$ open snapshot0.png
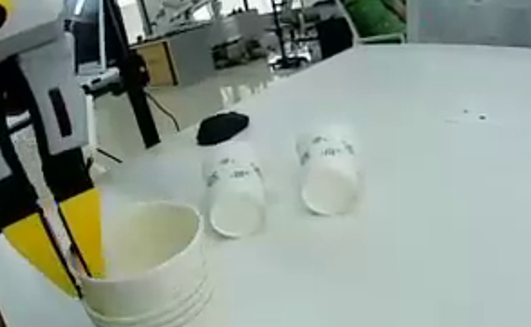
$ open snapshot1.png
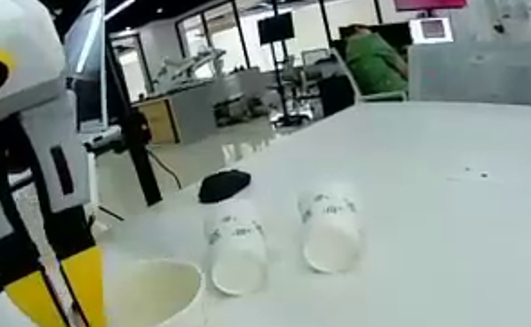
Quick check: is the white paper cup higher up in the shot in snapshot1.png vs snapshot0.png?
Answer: No.
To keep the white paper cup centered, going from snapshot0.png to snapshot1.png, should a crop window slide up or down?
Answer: Down.
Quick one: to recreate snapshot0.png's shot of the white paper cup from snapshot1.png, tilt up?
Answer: No.
